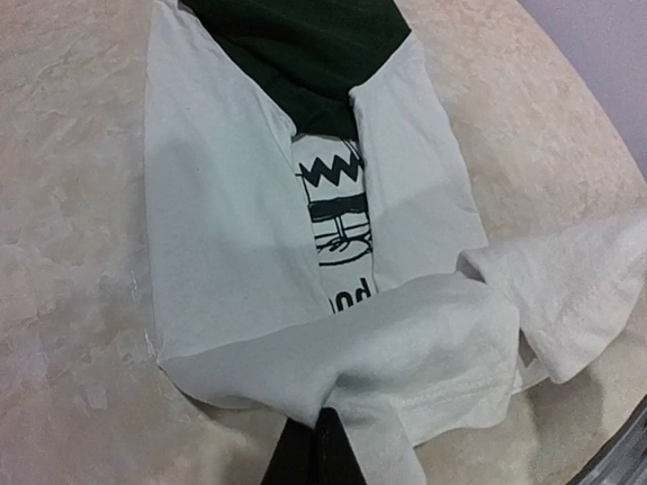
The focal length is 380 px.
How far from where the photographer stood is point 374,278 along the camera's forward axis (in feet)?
0.859

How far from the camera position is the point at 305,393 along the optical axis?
9.2cm

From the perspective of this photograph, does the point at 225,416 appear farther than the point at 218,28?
No

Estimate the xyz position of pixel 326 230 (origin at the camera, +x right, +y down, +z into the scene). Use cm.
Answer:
(0.2, -0.9, 26.9)

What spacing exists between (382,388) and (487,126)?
0.340m

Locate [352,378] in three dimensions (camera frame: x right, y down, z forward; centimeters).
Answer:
(0.8, 3.8, 10.3)

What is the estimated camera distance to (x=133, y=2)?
1.035ft

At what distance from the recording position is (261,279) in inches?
9.62

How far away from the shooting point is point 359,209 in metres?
0.279

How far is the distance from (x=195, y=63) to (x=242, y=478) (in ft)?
1.049

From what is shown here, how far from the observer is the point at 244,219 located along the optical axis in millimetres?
256

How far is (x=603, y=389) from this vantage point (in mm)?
280

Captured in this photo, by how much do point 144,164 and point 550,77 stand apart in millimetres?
542

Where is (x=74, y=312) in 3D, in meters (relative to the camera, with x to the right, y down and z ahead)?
(-0.156, 0.045, 0.203)

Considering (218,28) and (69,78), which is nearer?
(69,78)

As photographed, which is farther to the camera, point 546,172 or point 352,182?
point 546,172

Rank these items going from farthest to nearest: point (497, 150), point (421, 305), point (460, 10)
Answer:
point (460, 10) > point (497, 150) > point (421, 305)

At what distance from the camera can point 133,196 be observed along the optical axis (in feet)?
0.797

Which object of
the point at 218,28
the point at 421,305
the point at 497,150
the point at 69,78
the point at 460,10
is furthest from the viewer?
the point at 460,10

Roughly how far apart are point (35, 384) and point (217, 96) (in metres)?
0.252

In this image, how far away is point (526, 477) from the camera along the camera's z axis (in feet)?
0.762

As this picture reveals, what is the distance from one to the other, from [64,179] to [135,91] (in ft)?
0.315
